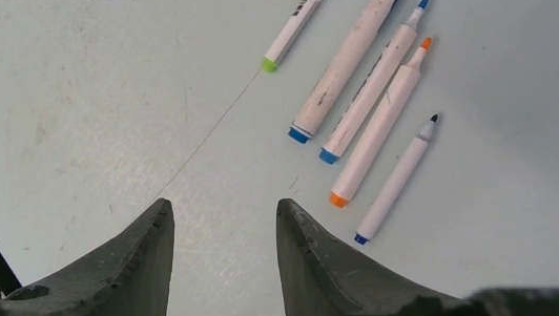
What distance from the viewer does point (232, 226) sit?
310 millimetres

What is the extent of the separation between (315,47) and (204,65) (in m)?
0.079

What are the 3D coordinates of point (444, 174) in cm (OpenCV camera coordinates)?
(9.5, 1.0, 27.5)

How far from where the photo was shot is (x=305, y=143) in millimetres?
287

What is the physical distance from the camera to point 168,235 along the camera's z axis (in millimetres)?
135

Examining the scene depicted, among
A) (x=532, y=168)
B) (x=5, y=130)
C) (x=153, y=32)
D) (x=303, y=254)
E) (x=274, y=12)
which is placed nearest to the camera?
(x=303, y=254)

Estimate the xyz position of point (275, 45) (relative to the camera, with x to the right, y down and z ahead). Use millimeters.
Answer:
(-3, -73, 294)

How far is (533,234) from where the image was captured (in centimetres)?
26.3

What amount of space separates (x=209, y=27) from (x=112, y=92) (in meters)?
0.092

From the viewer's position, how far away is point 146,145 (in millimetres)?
329

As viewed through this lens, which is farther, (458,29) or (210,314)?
(210,314)

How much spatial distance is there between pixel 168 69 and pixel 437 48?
18.0 centimetres

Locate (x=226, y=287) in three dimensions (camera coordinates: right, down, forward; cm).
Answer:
(-3.7, 8.9, 31.1)

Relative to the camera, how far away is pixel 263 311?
0.303 meters

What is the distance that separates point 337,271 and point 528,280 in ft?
0.719

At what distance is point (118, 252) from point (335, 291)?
0.048m

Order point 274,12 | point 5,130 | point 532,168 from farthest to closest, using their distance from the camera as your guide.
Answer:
point 5,130, point 274,12, point 532,168

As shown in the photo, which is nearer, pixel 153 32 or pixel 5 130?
pixel 153 32

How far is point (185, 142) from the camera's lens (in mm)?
320

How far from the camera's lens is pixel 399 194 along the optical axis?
281 millimetres

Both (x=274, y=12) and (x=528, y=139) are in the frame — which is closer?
(x=528, y=139)

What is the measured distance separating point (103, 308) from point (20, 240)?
356 mm

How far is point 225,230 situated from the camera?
312 millimetres
